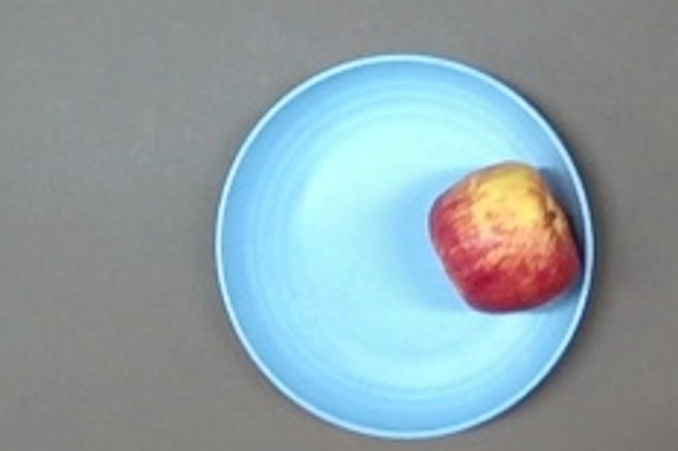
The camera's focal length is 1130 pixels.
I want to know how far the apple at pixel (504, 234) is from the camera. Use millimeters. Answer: Around 530 mm.
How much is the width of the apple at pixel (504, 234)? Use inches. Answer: Looks like 2.5 in.
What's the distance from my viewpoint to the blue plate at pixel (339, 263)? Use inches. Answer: Close to 24.1 in.
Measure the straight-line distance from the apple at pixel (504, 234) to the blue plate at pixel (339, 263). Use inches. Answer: Close to 4.8 in.
